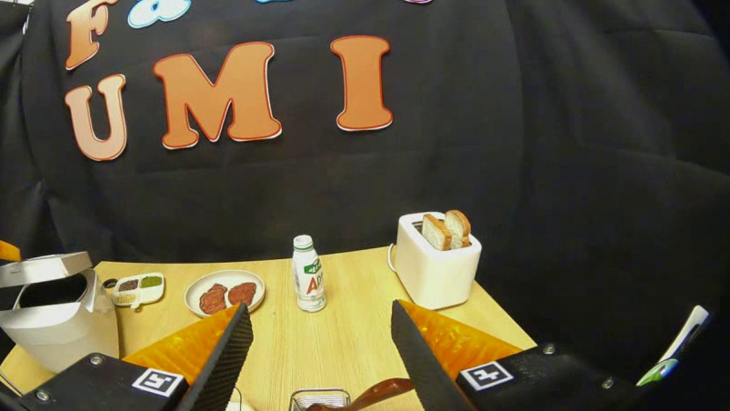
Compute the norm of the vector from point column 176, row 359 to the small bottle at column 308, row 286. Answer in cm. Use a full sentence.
From point column 176, row 359 to the small bottle at column 308, row 286 it is 47.1 centimeters.
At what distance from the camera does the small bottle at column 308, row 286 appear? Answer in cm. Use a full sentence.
By my estimate, the small bottle at column 308, row 286 is 53.3 centimeters from the camera.
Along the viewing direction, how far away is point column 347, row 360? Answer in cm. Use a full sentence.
From where the picture was taken, point column 347, row 360 is about 43.4 centimeters away.
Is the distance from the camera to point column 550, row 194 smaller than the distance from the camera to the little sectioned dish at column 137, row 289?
no
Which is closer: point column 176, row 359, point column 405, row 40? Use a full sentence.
Of point column 176, row 359 and point column 405, row 40, the camera is closer to point column 176, row 359.
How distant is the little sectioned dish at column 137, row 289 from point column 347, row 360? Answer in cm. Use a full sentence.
The Euclidean distance from point column 347, row 360 to the little sectioned dish at column 137, row 289 measures 57.8 centimeters.
